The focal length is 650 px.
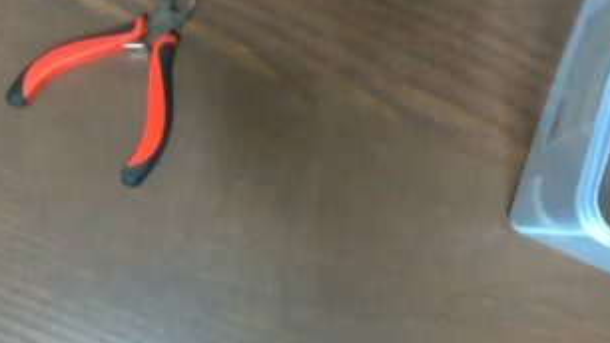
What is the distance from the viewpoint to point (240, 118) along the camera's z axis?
35.4cm

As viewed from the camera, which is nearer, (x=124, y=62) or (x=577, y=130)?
(x=577, y=130)

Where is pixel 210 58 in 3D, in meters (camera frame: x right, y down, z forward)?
(-0.052, -0.061, 0.357)

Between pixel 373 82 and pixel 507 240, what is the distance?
0.115 metres

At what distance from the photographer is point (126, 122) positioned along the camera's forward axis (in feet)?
1.133

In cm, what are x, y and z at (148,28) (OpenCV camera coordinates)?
(-8.5, -7.7, 35.2)

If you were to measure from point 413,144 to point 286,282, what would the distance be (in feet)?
0.343

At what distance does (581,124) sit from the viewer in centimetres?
29.9

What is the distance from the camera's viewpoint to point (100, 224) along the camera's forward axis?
1.100 ft

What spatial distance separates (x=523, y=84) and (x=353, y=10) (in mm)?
106

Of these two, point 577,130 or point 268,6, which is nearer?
point 577,130

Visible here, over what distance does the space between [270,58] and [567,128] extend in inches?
6.20

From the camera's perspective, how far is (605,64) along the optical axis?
0.295 metres

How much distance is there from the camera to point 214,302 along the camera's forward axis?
33.7 centimetres

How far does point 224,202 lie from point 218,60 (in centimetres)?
7.8

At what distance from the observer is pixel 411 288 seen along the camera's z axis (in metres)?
0.353

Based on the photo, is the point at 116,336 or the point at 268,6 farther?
the point at 268,6

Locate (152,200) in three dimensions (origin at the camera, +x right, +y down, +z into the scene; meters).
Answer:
(-0.081, 0.016, 0.341)

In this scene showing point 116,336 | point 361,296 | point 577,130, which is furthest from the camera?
point 361,296

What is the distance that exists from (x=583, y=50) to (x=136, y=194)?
245 millimetres

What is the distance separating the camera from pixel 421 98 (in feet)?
1.216

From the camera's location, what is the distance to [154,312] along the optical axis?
1.090 feet

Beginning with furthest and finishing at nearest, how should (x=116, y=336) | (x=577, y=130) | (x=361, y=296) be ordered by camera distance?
1. (x=361, y=296)
2. (x=116, y=336)
3. (x=577, y=130)
